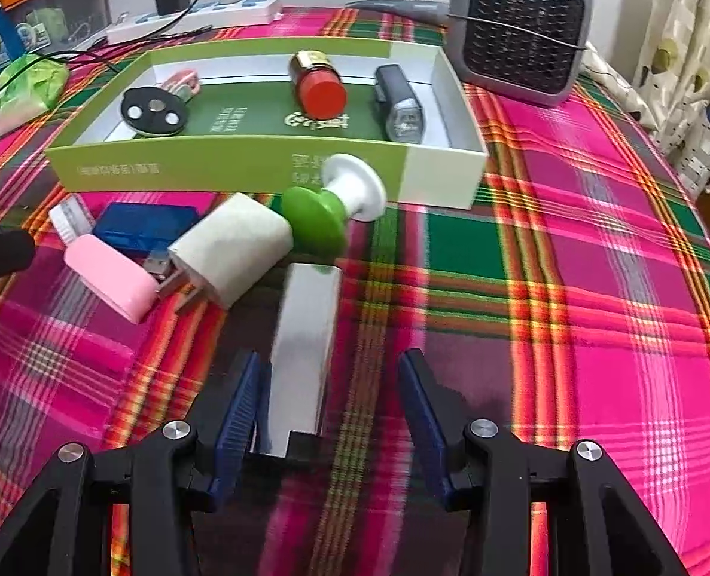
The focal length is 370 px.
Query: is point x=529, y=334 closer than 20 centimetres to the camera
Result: Yes.
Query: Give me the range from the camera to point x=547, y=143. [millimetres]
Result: 224 millimetres.
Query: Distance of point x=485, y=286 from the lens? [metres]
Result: 0.151 metres.
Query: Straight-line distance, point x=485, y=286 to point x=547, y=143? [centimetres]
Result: 15.0 centimetres.
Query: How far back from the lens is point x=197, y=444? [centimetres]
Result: 7.3 centimetres.
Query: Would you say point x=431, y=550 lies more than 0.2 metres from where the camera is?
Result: No.
